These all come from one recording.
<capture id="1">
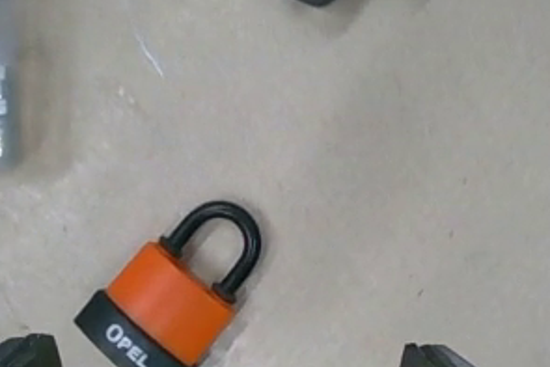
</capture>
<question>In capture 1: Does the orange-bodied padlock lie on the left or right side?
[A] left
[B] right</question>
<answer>A</answer>
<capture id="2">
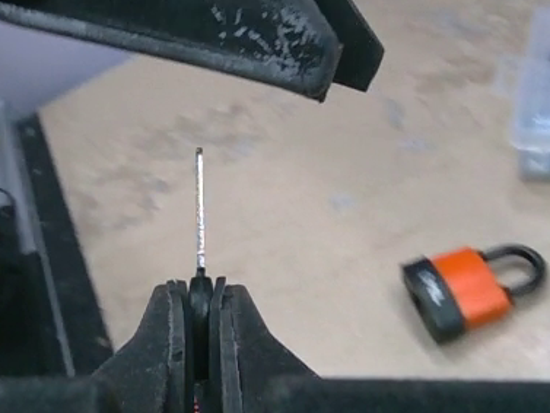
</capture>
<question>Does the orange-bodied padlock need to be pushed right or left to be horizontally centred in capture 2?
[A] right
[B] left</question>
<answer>B</answer>
